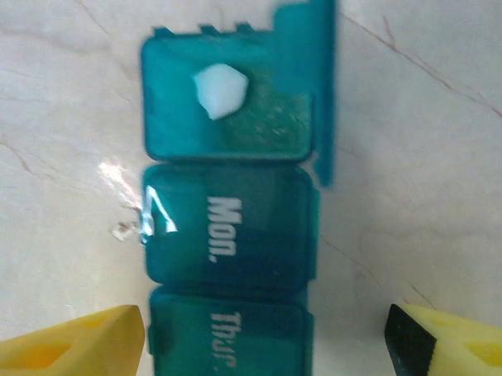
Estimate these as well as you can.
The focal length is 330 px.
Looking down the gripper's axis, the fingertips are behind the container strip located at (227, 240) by 0.6 centimeters.
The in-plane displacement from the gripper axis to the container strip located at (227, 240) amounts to 1.0 centimeters to the left and 2.4 centimeters up.
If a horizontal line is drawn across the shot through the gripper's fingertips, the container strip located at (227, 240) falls above it.
